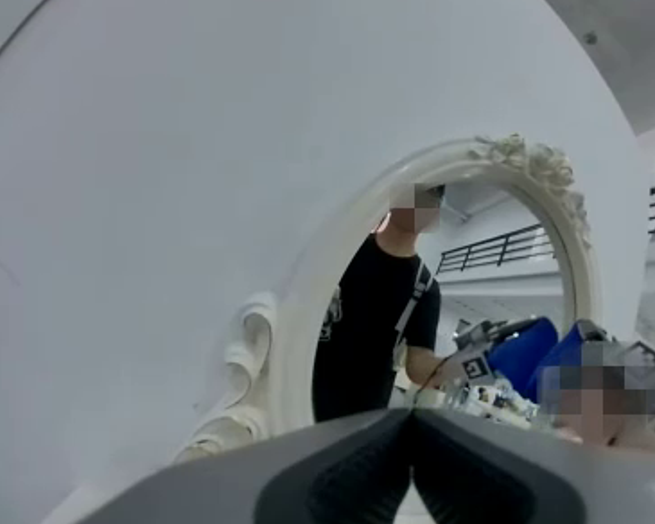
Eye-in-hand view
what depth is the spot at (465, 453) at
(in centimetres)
~6.4 centimetres.
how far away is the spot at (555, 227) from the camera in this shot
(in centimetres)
~38.2 centimetres.
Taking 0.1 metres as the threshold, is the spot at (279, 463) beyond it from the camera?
No.
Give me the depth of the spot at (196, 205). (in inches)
~13.5 inches.
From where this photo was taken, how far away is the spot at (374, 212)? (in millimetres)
~324 millimetres.
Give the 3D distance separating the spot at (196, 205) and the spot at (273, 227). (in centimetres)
~10.5 centimetres.
